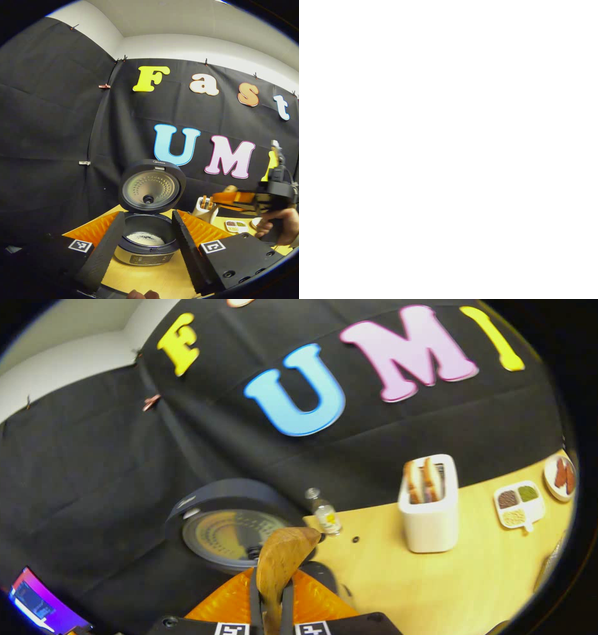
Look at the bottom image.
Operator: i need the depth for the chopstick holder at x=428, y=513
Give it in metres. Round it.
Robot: That's 0.33 m.
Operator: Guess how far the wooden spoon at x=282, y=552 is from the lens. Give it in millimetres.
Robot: Depth: 105 mm.
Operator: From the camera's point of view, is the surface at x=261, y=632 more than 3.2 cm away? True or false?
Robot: true
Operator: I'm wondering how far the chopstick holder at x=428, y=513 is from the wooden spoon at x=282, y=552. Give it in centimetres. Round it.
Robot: Best guess: 35 cm.
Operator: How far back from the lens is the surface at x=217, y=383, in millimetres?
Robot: Somewhere near 703 mm.
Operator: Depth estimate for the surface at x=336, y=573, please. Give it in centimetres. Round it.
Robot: It's about 47 cm away.
